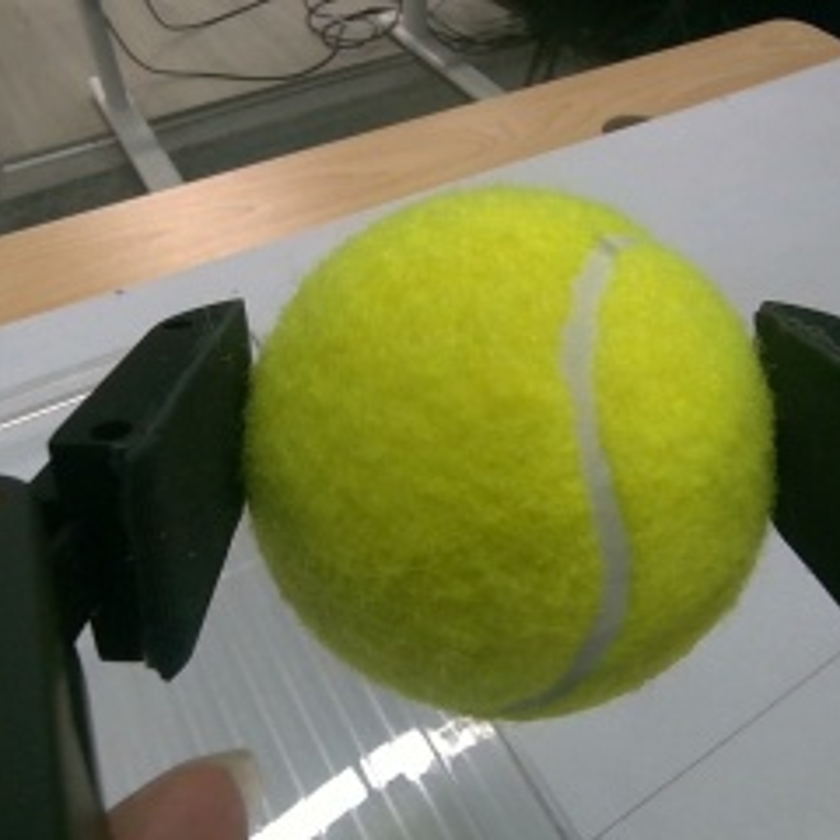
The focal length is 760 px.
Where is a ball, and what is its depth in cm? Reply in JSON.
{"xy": [509, 453], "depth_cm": 8.1}
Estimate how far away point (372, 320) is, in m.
0.088
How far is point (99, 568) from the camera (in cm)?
7.8
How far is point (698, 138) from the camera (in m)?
0.468
